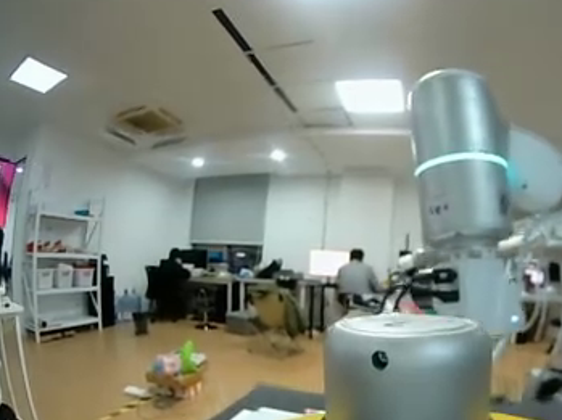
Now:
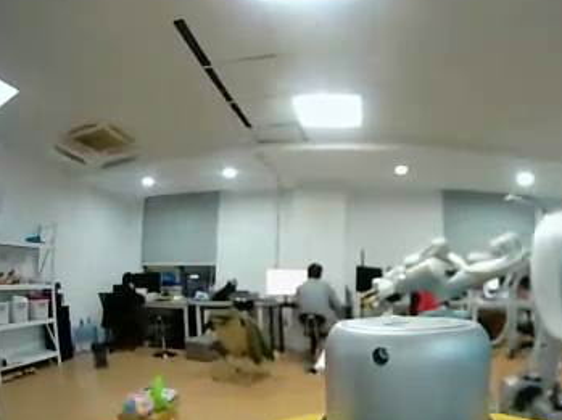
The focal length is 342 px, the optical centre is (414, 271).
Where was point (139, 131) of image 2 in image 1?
[186, 113]
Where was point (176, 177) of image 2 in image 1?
[225, 159]
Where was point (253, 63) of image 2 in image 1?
[293, 49]
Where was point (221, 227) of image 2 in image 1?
[270, 209]
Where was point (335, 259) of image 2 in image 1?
[380, 243]
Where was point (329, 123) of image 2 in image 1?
[373, 108]
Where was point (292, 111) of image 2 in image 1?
[336, 96]
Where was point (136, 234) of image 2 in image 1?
[185, 212]
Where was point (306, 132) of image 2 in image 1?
[351, 117]
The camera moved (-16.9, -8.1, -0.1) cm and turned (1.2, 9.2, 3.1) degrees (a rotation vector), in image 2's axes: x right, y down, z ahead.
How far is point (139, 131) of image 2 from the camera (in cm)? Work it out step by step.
Same point in image 1: (186, 113)
Lens distortion: too large to triangulate
Estimated depth ≈ 245.6 cm
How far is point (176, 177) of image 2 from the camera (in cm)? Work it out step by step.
Same point in image 1: (225, 159)
Lens distortion: too large to triangulate
Estimated depth ≈ 387.5 cm
